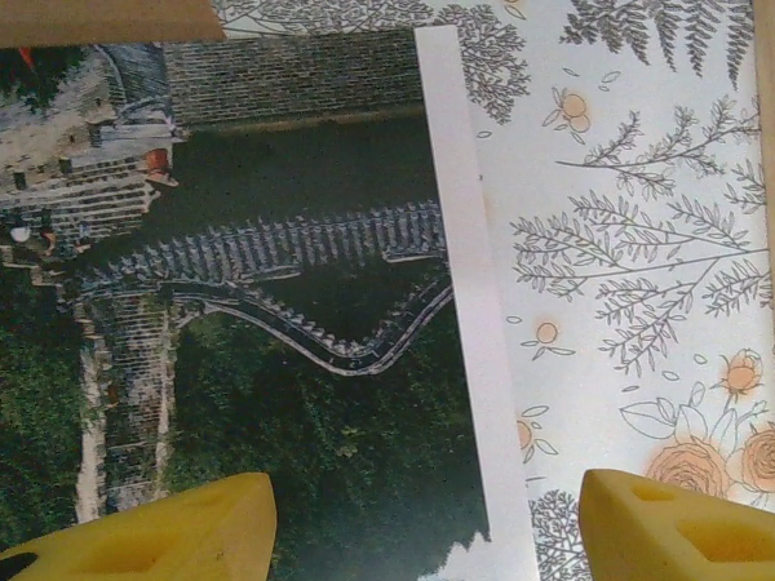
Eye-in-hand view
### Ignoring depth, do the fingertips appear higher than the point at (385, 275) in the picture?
No.

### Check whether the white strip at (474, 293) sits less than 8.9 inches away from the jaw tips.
Yes.

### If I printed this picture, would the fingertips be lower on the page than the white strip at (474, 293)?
Yes.

